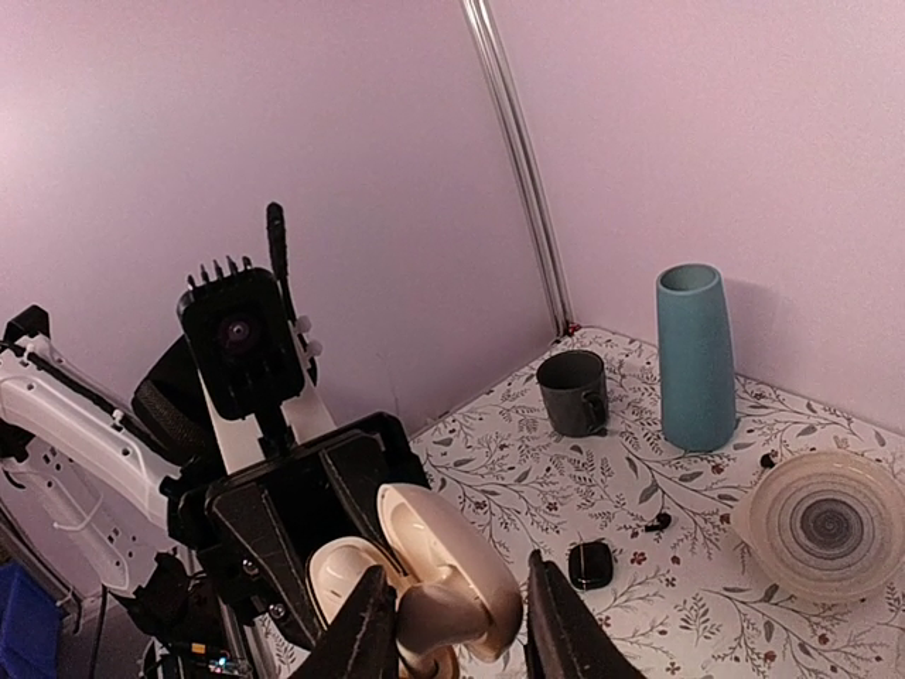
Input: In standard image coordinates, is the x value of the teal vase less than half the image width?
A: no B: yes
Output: A: no
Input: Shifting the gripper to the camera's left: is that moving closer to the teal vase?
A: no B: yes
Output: A: no
